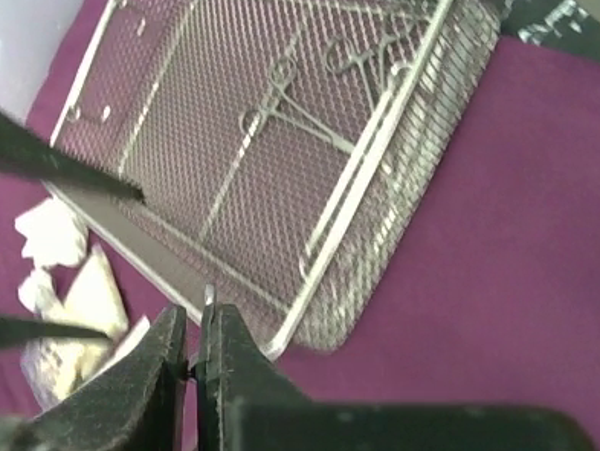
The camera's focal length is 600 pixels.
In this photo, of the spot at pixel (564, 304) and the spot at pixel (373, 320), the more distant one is the spot at pixel (373, 320).
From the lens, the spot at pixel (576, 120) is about thirty-three centimetres away.
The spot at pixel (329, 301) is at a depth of thirty-three centimetres.
